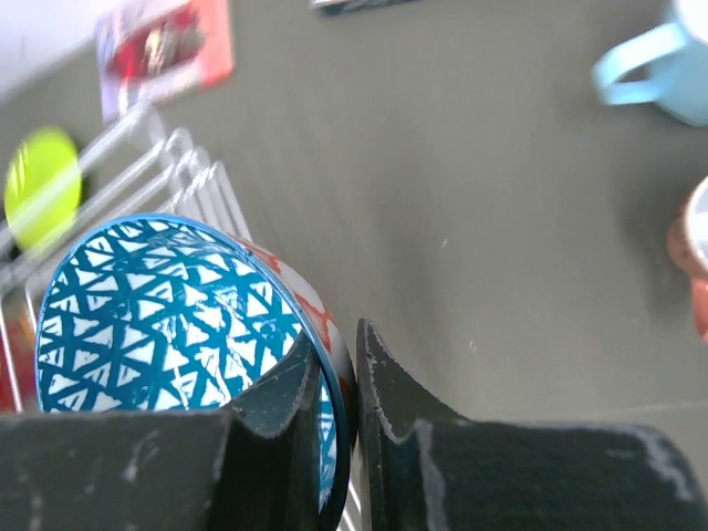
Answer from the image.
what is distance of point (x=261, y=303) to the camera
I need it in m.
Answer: About 0.158m.
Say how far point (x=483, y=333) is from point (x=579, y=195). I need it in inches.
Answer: About 5.0in.
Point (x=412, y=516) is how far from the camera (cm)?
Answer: About 2.9cm.
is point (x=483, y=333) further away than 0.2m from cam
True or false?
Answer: True.
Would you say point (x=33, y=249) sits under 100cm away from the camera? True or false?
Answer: True.
